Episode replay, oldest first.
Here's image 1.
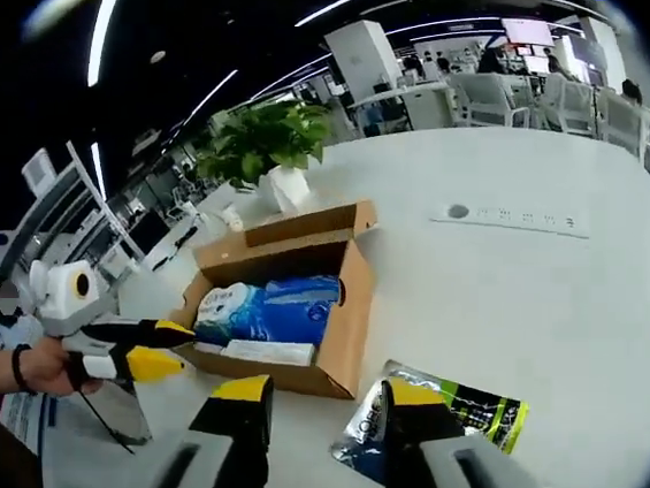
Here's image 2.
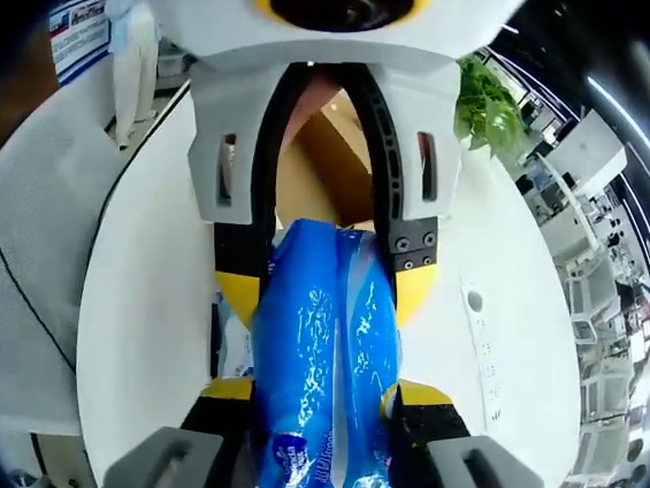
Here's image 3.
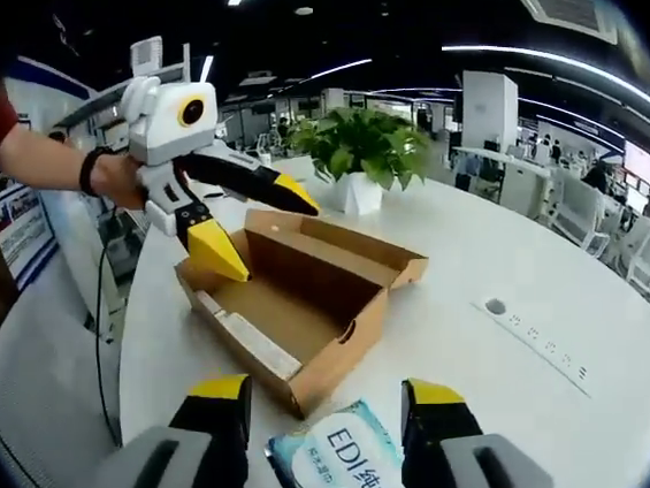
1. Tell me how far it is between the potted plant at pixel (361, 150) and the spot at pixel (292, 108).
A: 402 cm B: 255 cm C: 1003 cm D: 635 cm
D
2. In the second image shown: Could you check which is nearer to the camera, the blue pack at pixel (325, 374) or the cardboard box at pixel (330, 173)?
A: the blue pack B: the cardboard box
A
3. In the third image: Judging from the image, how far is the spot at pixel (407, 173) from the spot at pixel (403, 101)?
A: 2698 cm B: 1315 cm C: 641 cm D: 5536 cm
C
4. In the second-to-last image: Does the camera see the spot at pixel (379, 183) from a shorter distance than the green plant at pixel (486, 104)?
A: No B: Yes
B
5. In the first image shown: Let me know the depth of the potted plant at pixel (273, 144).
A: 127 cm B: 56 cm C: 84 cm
B
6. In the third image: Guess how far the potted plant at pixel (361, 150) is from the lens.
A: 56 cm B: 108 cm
A
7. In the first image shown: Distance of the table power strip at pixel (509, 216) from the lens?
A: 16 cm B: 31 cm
B
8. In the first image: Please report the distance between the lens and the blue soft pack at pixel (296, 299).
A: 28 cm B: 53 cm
A
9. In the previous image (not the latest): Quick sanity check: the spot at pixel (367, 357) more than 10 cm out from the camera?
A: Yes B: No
B
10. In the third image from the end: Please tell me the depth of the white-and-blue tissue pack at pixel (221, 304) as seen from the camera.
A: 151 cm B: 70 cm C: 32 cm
C
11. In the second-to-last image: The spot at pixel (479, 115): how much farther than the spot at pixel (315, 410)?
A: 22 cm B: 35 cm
B
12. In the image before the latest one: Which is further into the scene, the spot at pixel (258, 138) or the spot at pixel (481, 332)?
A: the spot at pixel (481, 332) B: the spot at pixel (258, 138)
A
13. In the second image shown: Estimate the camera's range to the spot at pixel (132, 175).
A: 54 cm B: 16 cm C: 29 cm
C
